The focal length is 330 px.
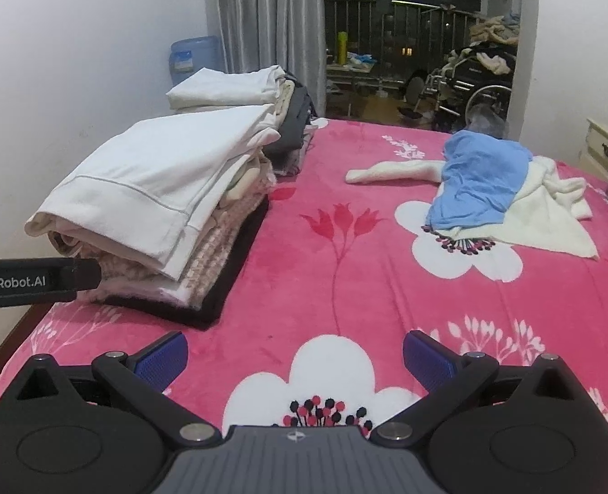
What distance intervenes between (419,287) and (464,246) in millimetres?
124

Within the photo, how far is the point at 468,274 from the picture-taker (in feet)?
1.355

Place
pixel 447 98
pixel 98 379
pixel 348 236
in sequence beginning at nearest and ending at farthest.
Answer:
pixel 98 379 < pixel 348 236 < pixel 447 98

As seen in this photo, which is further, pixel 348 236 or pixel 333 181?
pixel 333 181

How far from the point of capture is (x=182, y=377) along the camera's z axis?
30.1 centimetres

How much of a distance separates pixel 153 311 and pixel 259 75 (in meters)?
0.510

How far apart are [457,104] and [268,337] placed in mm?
2129

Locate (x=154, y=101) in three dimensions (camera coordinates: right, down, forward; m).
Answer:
(-0.694, -0.685, 1.382)

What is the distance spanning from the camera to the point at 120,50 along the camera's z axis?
3.565 feet

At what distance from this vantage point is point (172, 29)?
1.333 meters

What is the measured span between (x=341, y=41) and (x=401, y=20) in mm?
1105

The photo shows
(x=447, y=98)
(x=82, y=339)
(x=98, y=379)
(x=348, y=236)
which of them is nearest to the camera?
(x=98, y=379)

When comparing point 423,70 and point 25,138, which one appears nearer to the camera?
point 25,138

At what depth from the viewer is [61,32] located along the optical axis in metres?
0.777

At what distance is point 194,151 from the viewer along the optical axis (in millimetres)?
347

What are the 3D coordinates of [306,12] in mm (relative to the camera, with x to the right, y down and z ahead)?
(15, -1079, 1301)

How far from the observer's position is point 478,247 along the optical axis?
458 millimetres

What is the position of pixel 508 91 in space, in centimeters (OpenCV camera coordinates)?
(119.2, -91.4, 157.5)

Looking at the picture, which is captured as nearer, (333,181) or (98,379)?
(98,379)

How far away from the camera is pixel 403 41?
8.235 ft

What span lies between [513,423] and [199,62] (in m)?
1.705

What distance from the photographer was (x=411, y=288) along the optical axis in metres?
0.395

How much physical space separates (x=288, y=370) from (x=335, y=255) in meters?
0.180
